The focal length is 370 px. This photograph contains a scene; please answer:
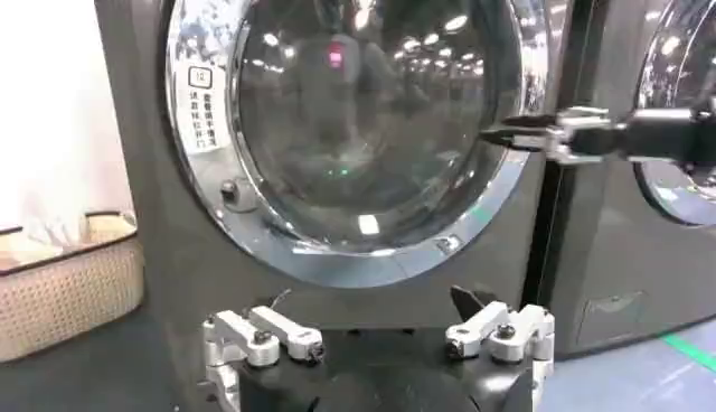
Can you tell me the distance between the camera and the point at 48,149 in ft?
3.868

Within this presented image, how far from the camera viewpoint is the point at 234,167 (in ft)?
1.486

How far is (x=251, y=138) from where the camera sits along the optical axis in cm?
50.2

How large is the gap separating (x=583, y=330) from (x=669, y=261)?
0.252 metres

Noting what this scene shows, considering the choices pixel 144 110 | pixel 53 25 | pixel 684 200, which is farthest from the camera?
pixel 53 25

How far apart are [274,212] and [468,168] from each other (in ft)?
1.031

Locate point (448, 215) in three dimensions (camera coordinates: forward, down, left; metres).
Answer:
(0.580, 0.014, -0.145)

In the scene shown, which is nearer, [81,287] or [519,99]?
[519,99]

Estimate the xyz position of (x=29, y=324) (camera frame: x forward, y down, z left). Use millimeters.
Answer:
(842, 270, 748)

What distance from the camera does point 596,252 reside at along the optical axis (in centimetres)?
75.9

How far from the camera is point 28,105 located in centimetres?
113.1

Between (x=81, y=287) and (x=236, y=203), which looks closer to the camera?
(x=236, y=203)

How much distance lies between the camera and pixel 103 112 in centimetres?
121.2

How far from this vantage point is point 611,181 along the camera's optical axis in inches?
27.96

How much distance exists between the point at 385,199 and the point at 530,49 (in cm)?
31.7

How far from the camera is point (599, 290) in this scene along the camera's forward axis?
0.794 meters

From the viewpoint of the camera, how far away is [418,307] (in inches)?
27.58

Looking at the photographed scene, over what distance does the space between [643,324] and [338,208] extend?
0.810 metres

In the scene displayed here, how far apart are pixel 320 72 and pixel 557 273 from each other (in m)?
0.622

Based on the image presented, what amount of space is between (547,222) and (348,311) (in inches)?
17.50

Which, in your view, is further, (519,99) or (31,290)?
(31,290)

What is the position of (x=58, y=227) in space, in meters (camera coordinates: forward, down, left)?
(1.079, 0.063, 0.875)

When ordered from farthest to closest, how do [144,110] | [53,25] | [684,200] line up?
[53,25]
[684,200]
[144,110]
